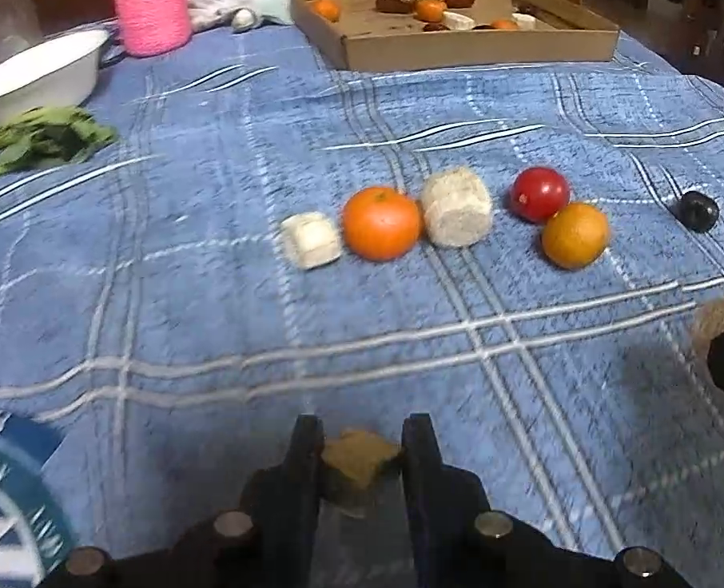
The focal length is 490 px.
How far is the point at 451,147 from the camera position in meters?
0.285

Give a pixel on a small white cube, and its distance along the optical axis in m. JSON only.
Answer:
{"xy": [312, 240], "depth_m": 0.206}

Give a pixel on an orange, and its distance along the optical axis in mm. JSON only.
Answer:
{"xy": [381, 223], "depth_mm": 208}

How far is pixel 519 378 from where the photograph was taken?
17.7 cm

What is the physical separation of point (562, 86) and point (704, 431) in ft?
0.894

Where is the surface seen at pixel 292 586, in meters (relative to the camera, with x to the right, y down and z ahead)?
(-0.011, 0.046, 0.067)

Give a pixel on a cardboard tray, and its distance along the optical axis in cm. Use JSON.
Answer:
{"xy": [485, 45], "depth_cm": 37.3}

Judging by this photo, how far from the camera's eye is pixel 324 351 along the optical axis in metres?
0.187

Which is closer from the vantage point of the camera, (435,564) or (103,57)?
(435,564)

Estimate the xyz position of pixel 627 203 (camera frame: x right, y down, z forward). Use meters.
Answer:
(0.156, -0.054, 0.255)

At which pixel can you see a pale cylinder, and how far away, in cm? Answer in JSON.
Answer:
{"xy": [456, 208], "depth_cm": 20.9}

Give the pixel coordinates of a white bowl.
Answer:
[33,73]

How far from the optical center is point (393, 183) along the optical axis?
252 millimetres

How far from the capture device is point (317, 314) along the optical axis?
0.200 m

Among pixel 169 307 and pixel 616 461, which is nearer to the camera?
pixel 616 461

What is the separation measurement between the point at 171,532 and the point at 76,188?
224 mm

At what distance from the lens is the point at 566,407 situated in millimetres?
167

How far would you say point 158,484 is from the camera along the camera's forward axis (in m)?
0.148

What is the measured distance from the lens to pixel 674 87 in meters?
0.339

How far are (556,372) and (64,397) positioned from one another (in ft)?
0.644

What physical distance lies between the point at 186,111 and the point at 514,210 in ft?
0.801

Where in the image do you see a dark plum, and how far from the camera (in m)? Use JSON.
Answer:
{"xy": [697, 211], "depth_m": 0.231}

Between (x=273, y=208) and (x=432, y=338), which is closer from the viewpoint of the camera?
(x=432, y=338)
